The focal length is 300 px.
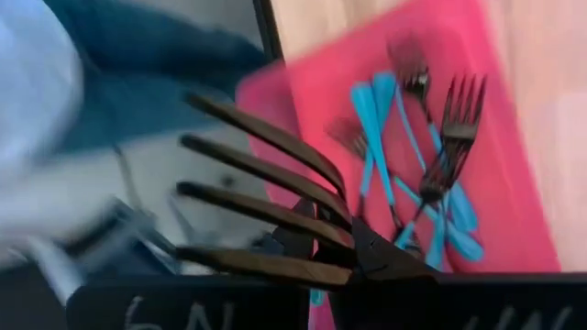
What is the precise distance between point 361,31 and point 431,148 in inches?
4.70

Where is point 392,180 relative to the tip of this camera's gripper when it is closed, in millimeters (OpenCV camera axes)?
(82, -3, 169)

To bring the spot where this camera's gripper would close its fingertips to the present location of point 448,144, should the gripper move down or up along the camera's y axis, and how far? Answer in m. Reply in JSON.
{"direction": "up", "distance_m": 0.035}

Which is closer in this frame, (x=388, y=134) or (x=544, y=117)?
(x=544, y=117)

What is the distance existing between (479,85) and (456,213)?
0.106m

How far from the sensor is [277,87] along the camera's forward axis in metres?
0.279

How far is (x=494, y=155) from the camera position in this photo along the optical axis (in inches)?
9.30

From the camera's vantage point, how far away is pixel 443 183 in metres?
0.254

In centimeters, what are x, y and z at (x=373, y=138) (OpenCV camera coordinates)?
(7.5, -2.3, 27.5)

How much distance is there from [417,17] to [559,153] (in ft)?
0.482

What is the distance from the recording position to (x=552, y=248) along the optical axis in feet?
0.759

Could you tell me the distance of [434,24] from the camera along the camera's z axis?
235mm

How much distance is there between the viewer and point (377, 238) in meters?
0.075

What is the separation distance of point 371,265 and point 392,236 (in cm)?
24.4

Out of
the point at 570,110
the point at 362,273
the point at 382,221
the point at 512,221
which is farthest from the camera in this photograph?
the point at 382,221

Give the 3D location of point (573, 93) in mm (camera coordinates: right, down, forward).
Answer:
(195, -48, 206)

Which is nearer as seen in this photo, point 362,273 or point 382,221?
point 362,273

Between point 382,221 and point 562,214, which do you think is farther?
point 382,221

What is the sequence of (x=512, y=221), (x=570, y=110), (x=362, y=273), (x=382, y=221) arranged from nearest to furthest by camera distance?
(x=362, y=273) < (x=570, y=110) < (x=512, y=221) < (x=382, y=221)

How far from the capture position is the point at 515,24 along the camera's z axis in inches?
8.35

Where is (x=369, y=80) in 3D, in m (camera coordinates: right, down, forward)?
(0.069, -0.075, 0.270)

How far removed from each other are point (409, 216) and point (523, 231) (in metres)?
0.086

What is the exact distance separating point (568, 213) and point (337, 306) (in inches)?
9.46

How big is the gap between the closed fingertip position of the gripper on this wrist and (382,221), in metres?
0.201

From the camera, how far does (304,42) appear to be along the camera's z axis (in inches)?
11.46

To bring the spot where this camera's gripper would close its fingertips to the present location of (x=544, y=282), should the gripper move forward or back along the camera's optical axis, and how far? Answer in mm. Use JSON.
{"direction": "back", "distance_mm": 72}

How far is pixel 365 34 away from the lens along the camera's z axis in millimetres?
263
